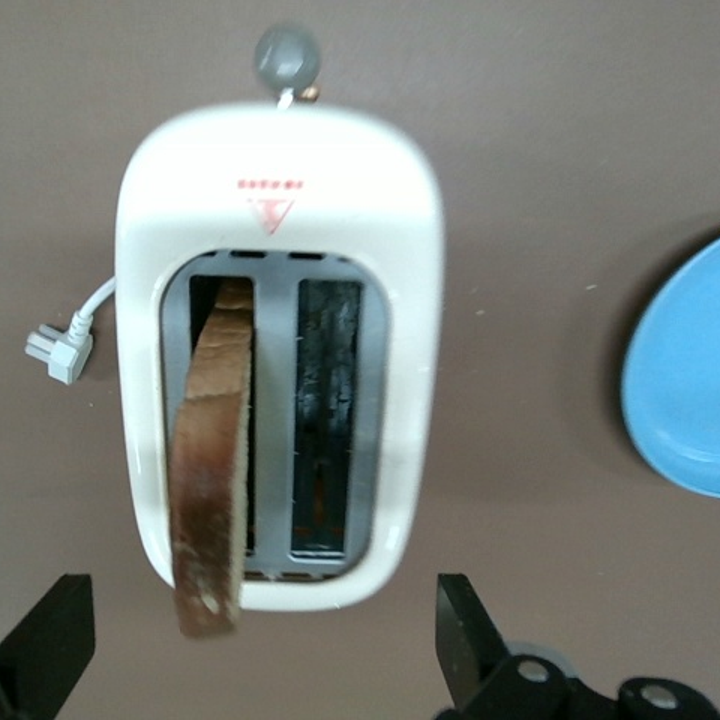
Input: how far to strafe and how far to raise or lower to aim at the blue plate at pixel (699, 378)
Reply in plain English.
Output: You'd go 11.0 inches right and 1.3 inches up.
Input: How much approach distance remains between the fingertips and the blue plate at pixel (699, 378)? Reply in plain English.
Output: Around 9.1 inches forward.
